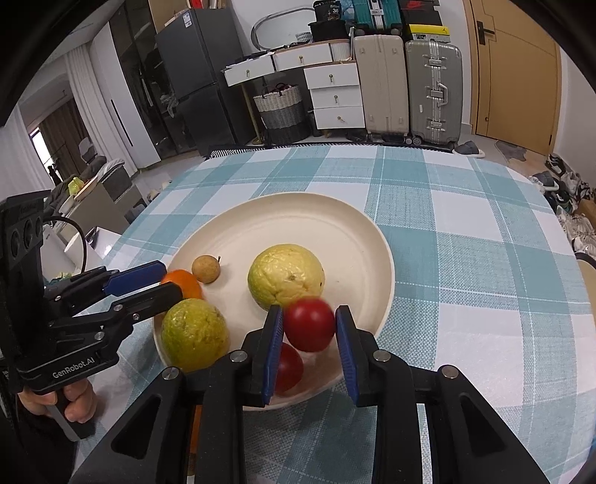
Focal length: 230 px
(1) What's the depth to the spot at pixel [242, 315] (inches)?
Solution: 6.7 inches
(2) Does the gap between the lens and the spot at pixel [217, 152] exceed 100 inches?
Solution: no
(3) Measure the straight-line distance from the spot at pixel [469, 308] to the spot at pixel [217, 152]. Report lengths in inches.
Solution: 83.9 inches
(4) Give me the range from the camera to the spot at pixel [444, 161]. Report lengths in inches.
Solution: 10.7 inches
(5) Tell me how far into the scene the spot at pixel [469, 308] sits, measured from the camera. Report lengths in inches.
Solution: 5.4 inches
